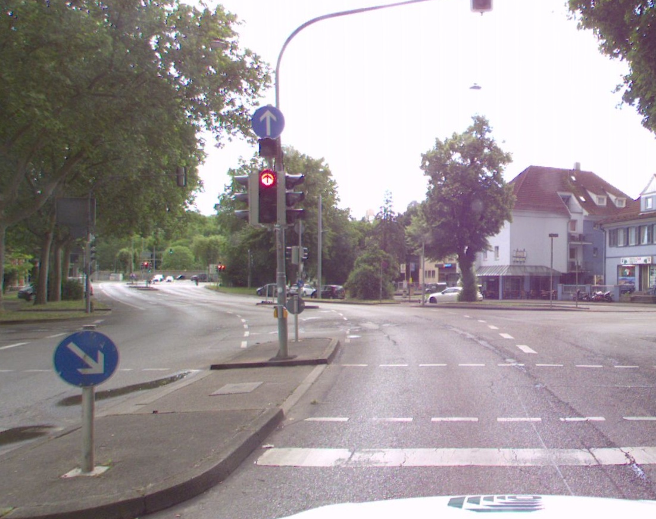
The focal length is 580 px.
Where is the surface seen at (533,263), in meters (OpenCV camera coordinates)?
(20.26, 0.36, 54.28)

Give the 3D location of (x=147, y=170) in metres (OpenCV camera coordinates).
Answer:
(-9.09, -4.69, 35.22)

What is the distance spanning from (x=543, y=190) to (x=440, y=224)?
79.9ft

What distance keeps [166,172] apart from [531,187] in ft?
119

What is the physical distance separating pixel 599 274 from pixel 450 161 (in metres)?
23.1

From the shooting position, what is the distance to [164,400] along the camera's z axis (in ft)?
27.4

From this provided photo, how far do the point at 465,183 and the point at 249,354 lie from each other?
23772 millimetres

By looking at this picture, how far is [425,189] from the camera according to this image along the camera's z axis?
35615mm

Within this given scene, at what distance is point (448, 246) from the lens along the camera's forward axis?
36752 millimetres

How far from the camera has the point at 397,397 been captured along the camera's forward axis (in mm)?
7497

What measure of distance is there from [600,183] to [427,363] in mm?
58393

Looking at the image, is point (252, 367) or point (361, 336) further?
point (361, 336)

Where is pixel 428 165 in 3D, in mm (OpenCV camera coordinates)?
(6872, -6264, 38795)

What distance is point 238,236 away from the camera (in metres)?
78.9

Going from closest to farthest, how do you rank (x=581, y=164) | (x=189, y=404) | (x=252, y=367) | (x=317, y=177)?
(x=189, y=404)
(x=252, y=367)
(x=581, y=164)
(x=317, y=177)

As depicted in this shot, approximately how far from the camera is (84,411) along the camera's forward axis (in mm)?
8117

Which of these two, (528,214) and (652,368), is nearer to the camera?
(652,368)

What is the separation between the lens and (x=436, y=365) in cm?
1000

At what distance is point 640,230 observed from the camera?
44888 mm

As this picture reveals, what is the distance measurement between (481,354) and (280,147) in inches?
215

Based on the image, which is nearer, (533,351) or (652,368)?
(652,368)

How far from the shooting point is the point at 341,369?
397 inches

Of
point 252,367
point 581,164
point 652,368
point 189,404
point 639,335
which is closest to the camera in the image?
point 189,404
